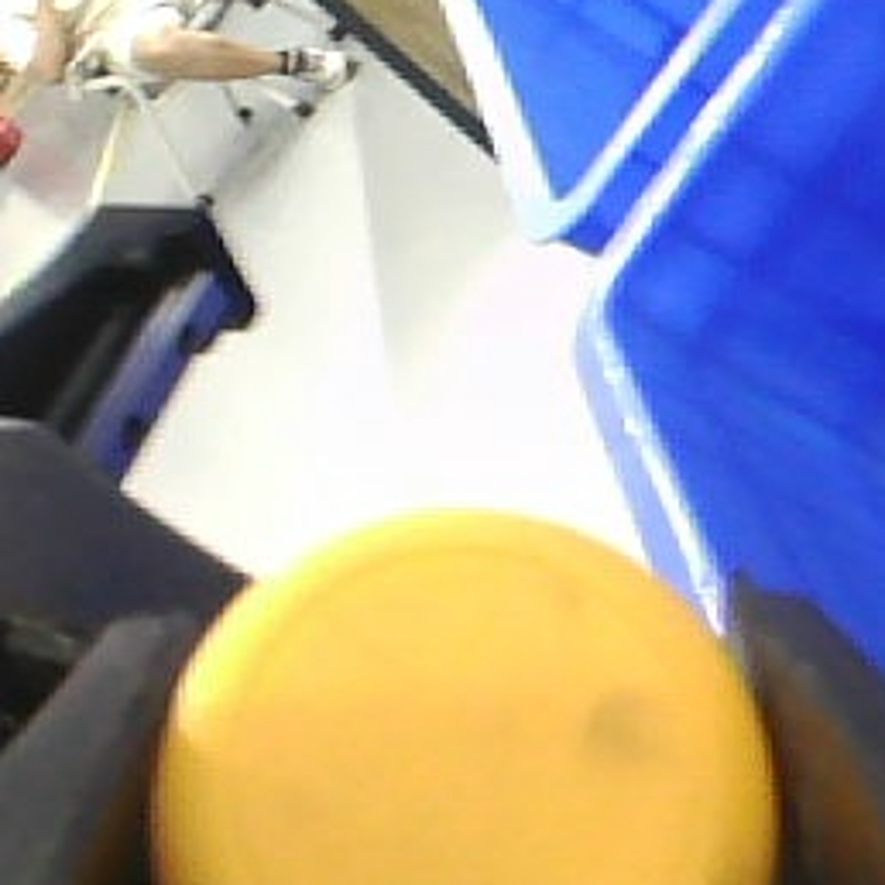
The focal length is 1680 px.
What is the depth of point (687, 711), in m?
0.10
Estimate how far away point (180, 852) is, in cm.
9.2
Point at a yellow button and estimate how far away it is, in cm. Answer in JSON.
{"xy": [464, 780], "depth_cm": 9.2}
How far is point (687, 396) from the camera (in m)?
0.42
